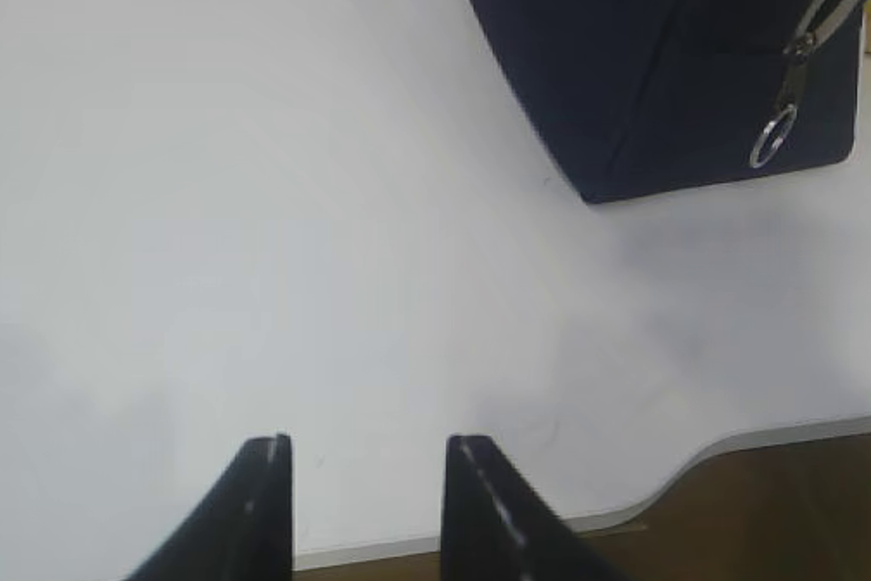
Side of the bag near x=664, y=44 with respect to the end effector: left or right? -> With the gripper as reference, the bag near x=664, y=44 sits to the right.
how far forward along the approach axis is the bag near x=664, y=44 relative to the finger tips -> The approach-axis offset between the TCP and the bag near x=664, y=44 is 0.253m.
